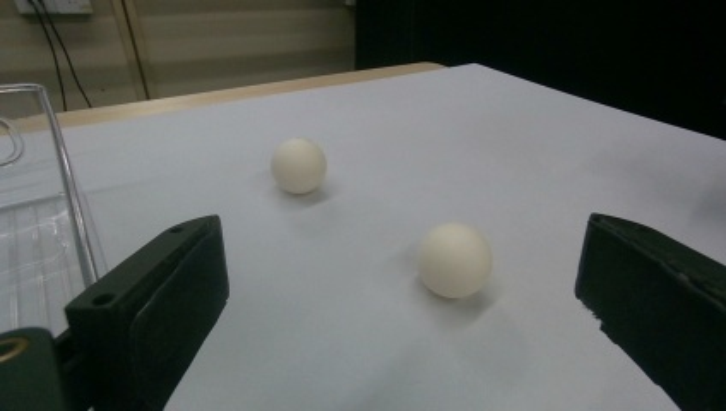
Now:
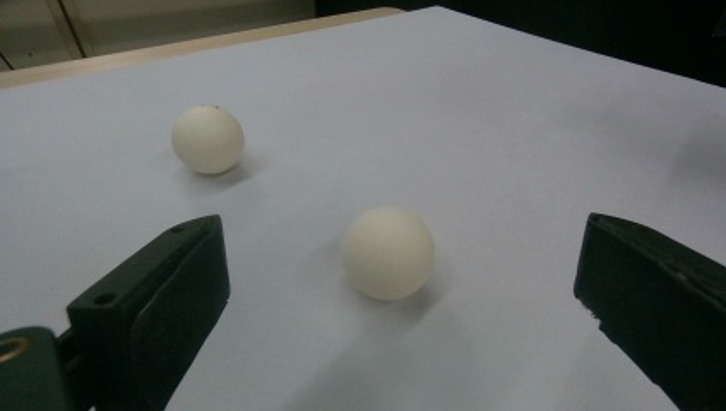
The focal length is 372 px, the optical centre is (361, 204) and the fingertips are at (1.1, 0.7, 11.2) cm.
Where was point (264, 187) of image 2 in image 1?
[342, 206]
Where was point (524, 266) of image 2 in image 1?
[565, 280]
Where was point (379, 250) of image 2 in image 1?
[451, 254]
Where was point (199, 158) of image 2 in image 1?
[293, 179]
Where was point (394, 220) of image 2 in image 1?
[461, 232]
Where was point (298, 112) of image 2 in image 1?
[363, 148]
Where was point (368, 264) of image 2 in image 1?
[442, 265]
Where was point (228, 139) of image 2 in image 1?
[316, 166]
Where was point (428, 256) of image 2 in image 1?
[488, 262]
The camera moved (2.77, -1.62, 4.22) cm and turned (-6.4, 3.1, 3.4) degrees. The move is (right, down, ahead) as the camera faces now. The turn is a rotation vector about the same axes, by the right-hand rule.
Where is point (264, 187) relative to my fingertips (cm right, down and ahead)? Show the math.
Match in image 1: (342, 206)
Lens distortion: small
With the camera's turn undone = (342, 206) rotated by (6.4, -3.1, -3.4) degrees = (320, 166)
Disparity in x = 320 - 264 = 56 px
Pixels from centre = 320 - 361 = -41 px
Depth = (focal length · move right - pixels from centre · move ahead) / disparity = (372 · 2.77 - (-41) · 4.22) / 56 = (1030.44 - (-173.02)) / 56 = 1203.46 / 56 = 21.5 cm
Right of the camera = (x - centre x) · depth / focal length = (264 - 361) · 21.5 / 372 = -5.6 cm
Down from the camera = (y - centre y) · depth / focal length = (187 - 204) · 21.5 / 372 = -1.0 cm
From the fingertips = (right, down, depth) - fingertips = (-5.6, -1.0, 21.5) - (1.1, 0.7, 11.2) = (-6.7, -1.7, 10.3) cm
Would the fingertips close on that exact spot? no
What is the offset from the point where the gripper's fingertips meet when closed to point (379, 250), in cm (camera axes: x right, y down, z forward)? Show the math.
Match in image 1: (451, 254)
Lens distortion: small
With the camera's turn undone = (451, 254) rotated by (6.4, -3.1, -3.4) degrees = (431, 207)
Disparity in x = 431 - 379 = 52 px
Pixels from centre = 431 - 361 = 70 px
Depth = (focal length · move right - pixels from centre · move ahead) / disparity = (372 · 2.77 - 70 · 4.22) / 52 = (1030.44 - 295.4) / 52 = 735.04 / 52 = 14.1 cm
Right of the camera = (x - centre x) · depth / focal length = (379 - 361) · 14.1 / 372 = 0.7 cm
Down from the camera = (y - centre y) · depth / focal length = (250 - 204) · 14.1 / 372 = 1.7 cm
From the fingertips = (right, down, depth) - fingertips = (0.7, 1.7, 14.1) - (1.1, 0.7, 11.2) = (-0.4, 1.0, 2.9) cm
Would the fingertips close on that exact spot? no
